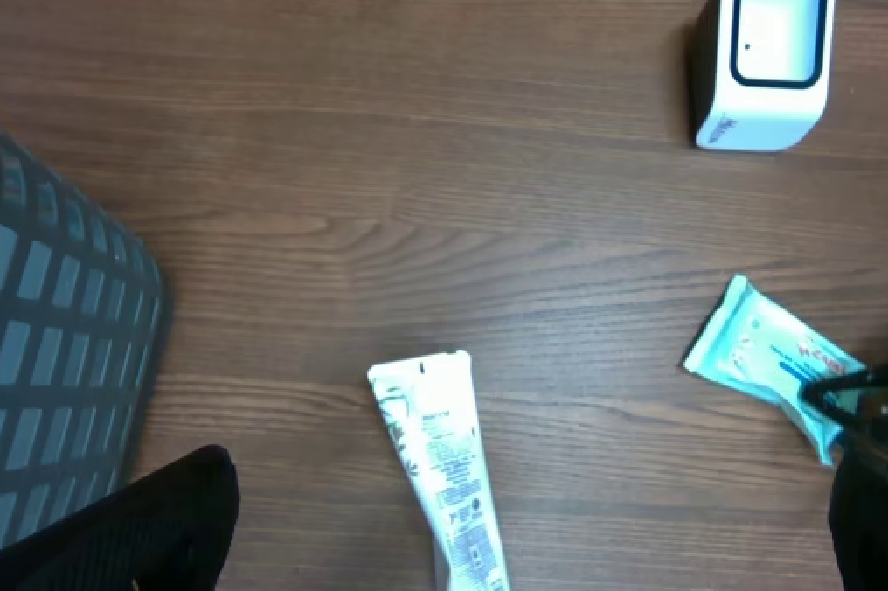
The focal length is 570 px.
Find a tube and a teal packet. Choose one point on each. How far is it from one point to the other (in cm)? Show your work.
Tube: at (423, 383), depth ≈ 38.5 cm
Teal packet: at (761, 354), depth ≈ 42.6 cm
Offset across the image ≈ 24.6 cm
Depth offset = 42.6 - 38.5 = 4.1 cm
Straight-line distance = sqrt(offset across the image^2 + depth offset^2) = sqrt(24.6^2 + 4.1^2) = 24.9 cm
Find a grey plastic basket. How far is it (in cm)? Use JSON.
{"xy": [65, 301], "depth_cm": 26.6}
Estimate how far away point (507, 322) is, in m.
0.428
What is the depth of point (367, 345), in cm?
41.4
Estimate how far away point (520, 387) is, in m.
0.419
